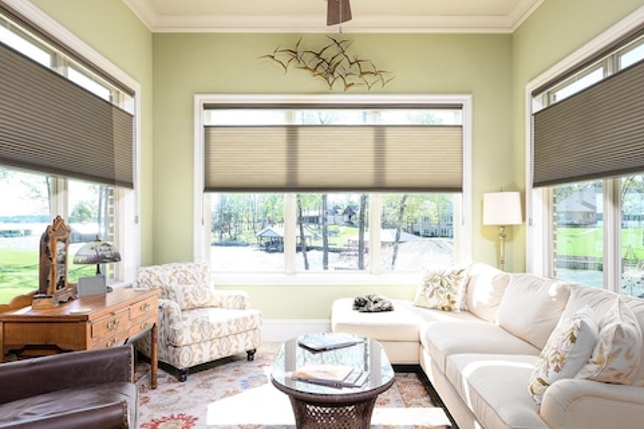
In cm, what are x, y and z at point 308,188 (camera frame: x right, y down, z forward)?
(-14, -27, 432)

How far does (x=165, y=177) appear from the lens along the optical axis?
14.2ft

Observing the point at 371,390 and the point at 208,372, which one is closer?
the point at 371,390

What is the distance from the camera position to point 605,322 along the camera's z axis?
1901 millimetres

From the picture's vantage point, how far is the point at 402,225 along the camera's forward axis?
4452 millimetres

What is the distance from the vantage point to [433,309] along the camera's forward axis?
376 cm

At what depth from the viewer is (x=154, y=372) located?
3.17m

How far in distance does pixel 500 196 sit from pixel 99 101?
139 inches

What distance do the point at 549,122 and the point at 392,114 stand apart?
4.77ft

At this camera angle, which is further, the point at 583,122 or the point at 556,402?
the point at 583,122

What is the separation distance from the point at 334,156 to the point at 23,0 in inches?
107

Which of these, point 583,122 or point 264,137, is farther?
point 264,137

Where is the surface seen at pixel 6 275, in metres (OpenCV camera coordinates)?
(-1.90, 0.37, 2.54)

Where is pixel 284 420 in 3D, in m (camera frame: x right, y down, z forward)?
(-0.24, 1.30, 2.65)

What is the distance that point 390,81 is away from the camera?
14.1 ft

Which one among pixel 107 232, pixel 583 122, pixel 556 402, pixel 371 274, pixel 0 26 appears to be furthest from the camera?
pixel 371 274

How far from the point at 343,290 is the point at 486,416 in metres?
2.51

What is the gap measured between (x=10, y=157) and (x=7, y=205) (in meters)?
0.36

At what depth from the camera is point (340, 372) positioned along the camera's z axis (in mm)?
2153

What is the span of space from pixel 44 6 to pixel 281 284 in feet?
9.73

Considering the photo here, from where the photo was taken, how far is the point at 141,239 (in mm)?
4058

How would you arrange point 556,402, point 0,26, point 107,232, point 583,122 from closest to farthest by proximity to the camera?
point 556,402
point 0,26
point 583,122
point 107,232

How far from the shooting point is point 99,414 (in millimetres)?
1354
